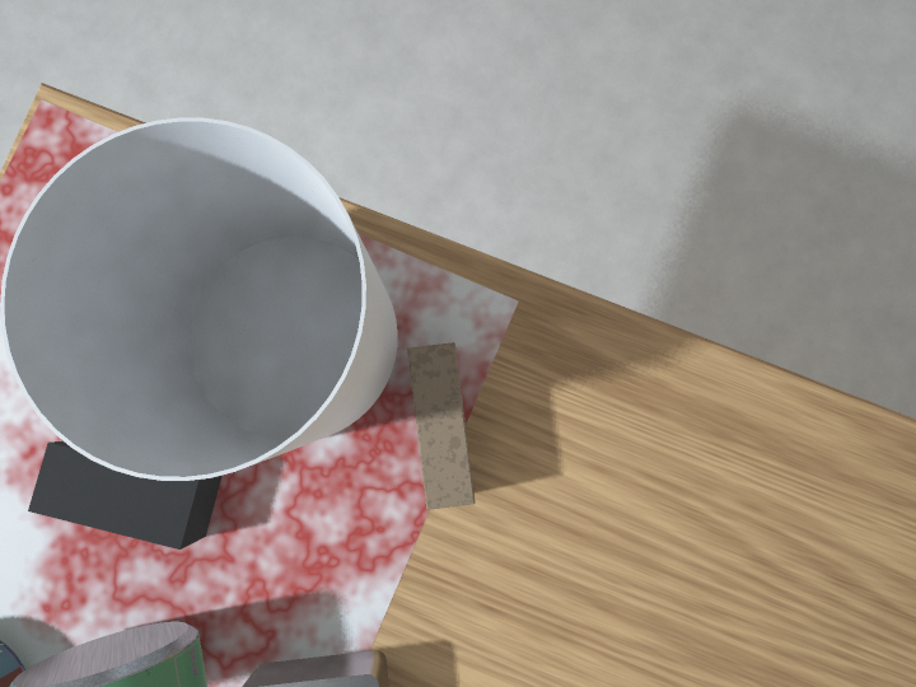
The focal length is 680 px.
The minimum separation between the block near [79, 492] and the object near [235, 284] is 2.6 cm.
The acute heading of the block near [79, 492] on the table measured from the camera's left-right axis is 14°.
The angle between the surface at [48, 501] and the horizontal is 0°.
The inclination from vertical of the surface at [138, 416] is 2°.
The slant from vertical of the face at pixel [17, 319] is 1°.
